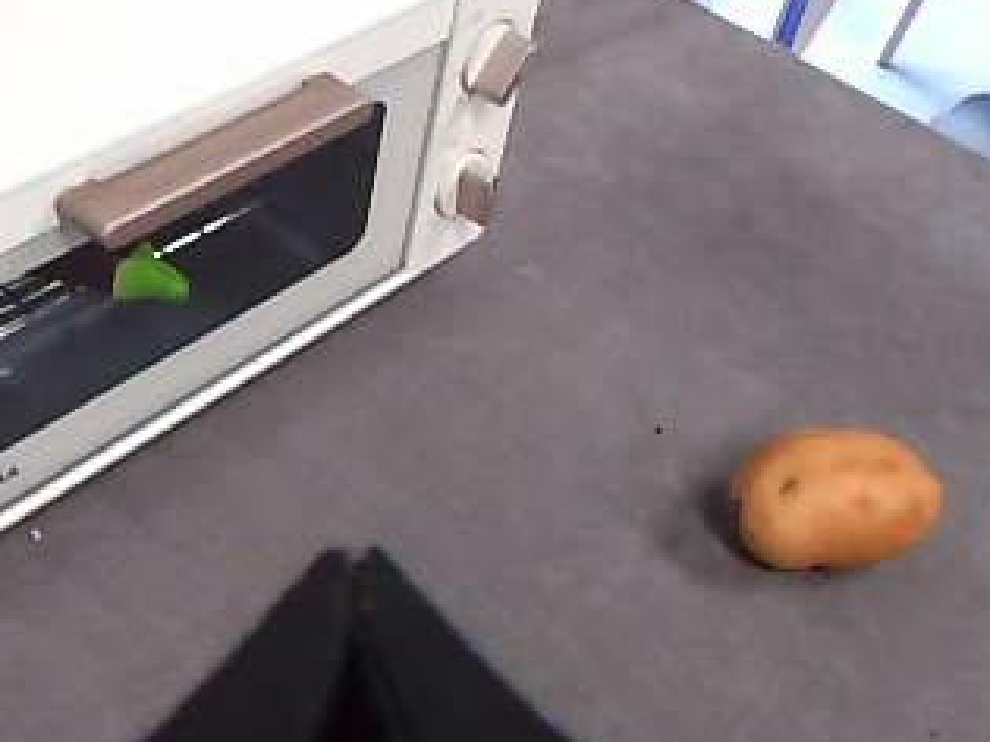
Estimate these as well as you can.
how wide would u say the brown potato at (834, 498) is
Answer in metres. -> 0.064 m
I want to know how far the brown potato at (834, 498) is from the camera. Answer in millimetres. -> 620 mm
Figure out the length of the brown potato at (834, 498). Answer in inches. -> 3.6 in
